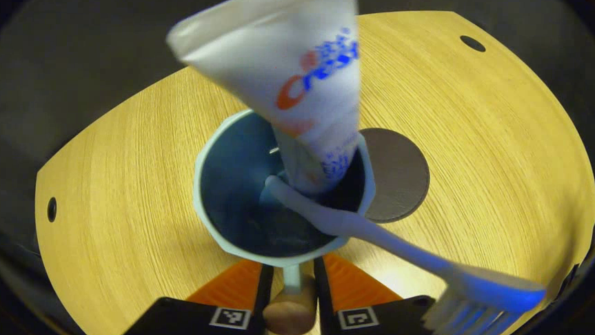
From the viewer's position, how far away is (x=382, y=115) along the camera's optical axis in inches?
10.65

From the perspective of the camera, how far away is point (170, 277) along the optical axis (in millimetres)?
222

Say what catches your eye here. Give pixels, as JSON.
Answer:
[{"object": "cup", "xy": [232, 193]}, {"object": "toothbrush", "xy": [398, 248]}, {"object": "coaster", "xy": [398, 175]}]

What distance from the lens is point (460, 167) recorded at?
0.233 m

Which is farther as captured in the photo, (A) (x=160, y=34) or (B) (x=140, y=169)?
(B) (x=140, y=169)

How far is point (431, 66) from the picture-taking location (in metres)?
0.293

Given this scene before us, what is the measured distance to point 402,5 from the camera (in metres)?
0.277

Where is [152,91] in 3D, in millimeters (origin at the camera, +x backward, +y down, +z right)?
(-305, -148, -254)

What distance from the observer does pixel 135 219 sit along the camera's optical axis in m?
0.253

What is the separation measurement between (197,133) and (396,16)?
46.5cm

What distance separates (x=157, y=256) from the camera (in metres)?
0.232

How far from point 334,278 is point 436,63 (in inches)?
15.88

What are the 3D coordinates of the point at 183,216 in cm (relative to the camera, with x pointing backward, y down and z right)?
(-25.0, 7.4, -14.5)

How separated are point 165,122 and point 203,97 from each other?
0.245 ft

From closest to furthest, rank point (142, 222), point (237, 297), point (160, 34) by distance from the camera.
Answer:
1. point (237, 297)
2. point (160, 34)
3. point (142, 222)

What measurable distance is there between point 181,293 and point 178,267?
0.042 metres

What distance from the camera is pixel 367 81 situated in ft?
0.955
